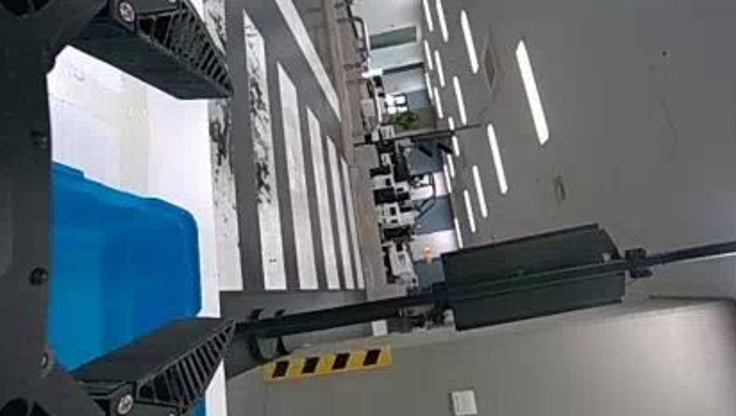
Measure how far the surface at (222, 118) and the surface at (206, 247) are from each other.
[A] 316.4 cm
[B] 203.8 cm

B

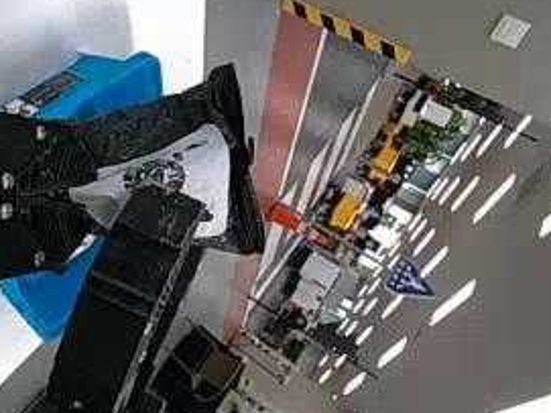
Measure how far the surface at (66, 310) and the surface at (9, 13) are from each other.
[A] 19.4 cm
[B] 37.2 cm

B

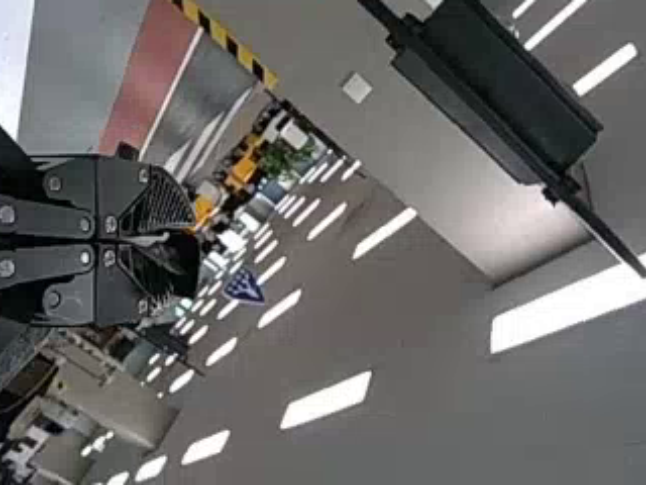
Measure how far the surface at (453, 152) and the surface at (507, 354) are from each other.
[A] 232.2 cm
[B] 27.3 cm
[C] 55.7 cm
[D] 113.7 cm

D

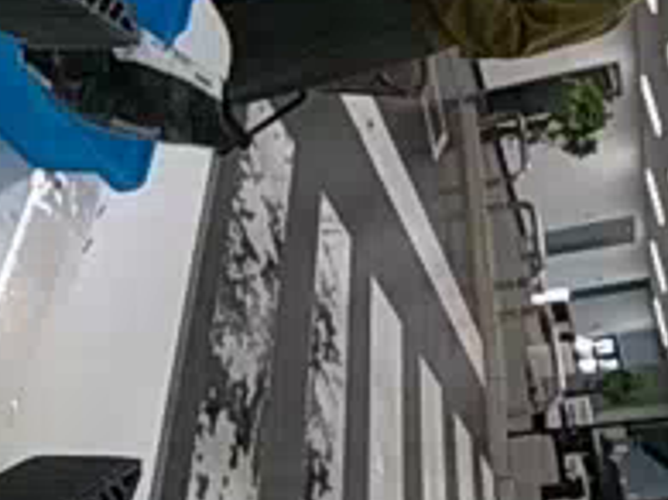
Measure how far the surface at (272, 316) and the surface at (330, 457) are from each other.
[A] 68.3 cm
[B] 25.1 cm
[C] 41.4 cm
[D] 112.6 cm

A

